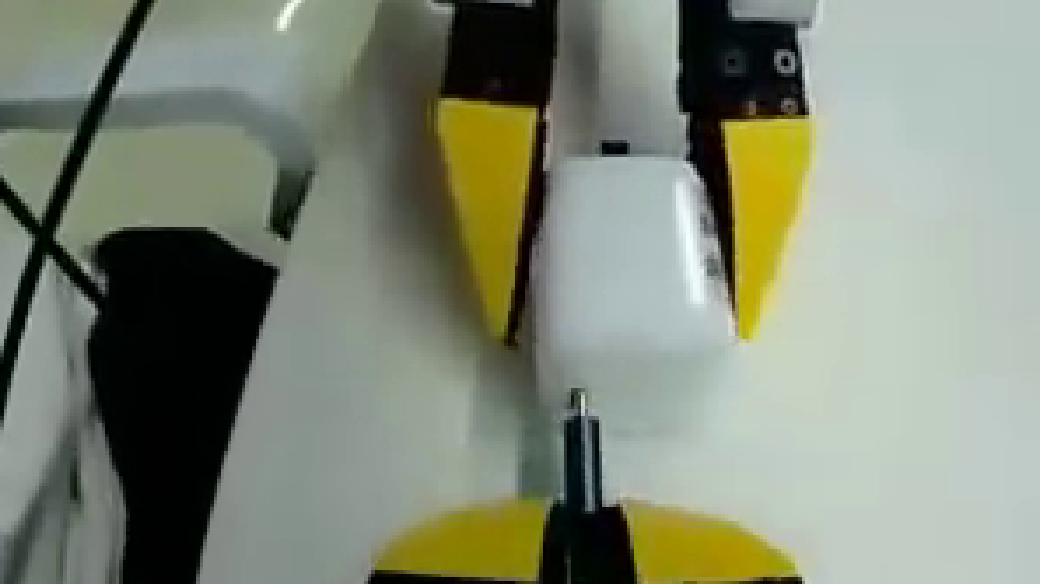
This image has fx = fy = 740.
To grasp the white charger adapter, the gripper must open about 4 cm.
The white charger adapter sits 13 cm from the camera.
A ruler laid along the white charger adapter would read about 6 cm.
